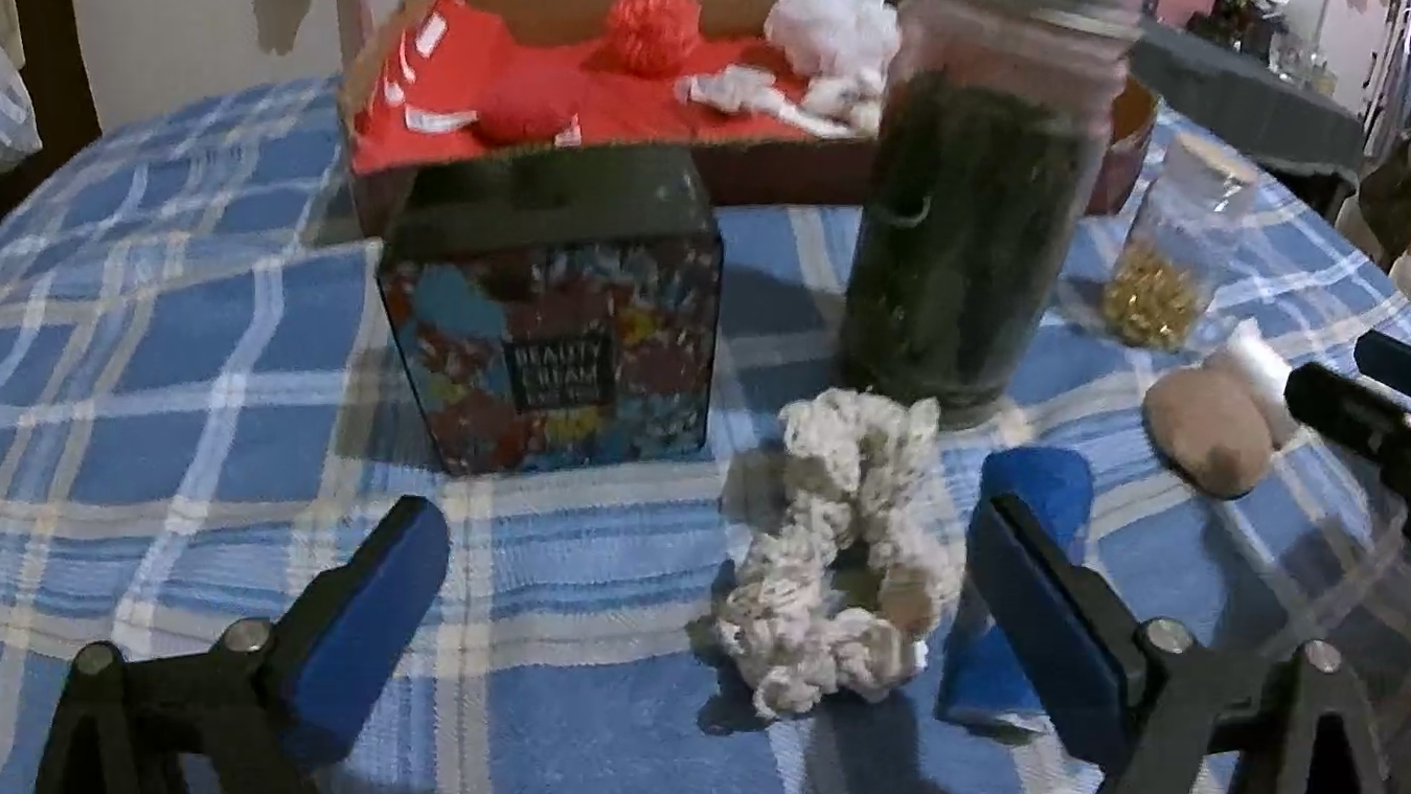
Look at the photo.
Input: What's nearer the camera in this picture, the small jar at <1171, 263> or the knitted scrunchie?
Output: Comparing how far the small jar at <1171, 263> and the knitted scrunchie are from the camera, the nearer is the knitted scrunchie.
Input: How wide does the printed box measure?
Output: The printed box measures 0.068 metres across.
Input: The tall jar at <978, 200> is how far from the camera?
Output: The z-distance from the camera to the tall jar at <978, 200> is 0.132 metres.
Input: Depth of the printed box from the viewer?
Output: In camera coordinates, the printed box has a depth of 0.127 metres.
